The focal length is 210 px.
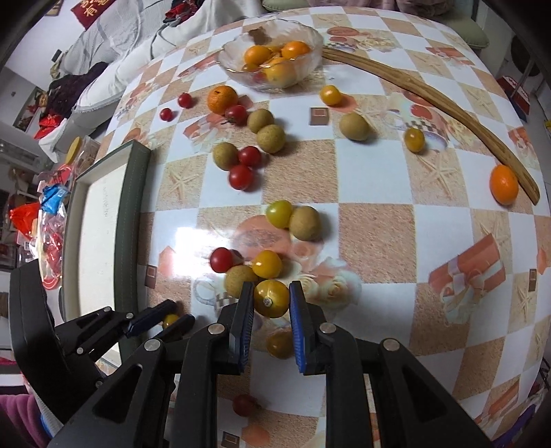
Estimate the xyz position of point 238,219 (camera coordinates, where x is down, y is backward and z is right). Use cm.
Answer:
(-1.5, -18.8, -2.8)

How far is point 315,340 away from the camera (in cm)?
7.2

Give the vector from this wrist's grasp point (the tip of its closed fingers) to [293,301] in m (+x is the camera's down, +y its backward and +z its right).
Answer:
(-0.005, 0.031, 0.010)

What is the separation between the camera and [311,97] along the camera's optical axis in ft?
0.626

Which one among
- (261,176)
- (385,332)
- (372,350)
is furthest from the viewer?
(261,176)

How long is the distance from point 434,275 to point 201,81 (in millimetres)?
381

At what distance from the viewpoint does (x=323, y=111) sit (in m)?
0.184

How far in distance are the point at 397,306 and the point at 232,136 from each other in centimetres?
22.7

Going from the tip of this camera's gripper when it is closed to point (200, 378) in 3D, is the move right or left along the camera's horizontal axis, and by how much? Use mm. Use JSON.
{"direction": "left", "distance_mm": 22}

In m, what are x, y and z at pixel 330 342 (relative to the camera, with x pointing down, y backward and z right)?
(0.039, -0.068, 0.022)

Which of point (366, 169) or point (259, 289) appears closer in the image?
point (259, 289)

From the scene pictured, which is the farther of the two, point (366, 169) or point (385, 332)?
point (366, 169)

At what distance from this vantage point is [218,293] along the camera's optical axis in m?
0.181

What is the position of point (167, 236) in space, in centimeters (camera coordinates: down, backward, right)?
(0.1, -20.9, -11.0)

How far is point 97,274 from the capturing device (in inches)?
9.32

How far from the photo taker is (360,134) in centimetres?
15.5

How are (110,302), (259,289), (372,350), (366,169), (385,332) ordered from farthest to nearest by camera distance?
(110,302) > (366,169) > (385,332) > (259,289) > (372,350)

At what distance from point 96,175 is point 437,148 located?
1.605 ft

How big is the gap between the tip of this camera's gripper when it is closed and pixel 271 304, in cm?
2.1

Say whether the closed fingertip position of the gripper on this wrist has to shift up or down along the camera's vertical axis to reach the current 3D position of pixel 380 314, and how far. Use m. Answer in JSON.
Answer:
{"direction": "down", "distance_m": 0.025}

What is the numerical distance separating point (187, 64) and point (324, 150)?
1.113 feet

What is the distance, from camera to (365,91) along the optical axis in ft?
0.574

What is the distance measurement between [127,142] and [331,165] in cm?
25.9

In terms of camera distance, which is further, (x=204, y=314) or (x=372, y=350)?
(x=204, y=314)

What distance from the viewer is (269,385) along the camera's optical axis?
15.2 centimetres

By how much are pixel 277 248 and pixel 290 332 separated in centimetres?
6.9

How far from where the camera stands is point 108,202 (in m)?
0.253
